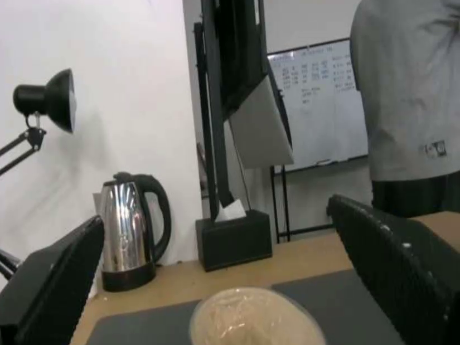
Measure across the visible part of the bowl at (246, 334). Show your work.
Real span ≈ 15.1 cm
Endpoints: (190, 338), (321, 330)
Span in pixels = √((321 − 190)² + (338 − 330)²) = 131 px
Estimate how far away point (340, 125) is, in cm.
264.4
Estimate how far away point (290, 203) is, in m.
3.140
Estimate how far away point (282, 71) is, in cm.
260.2
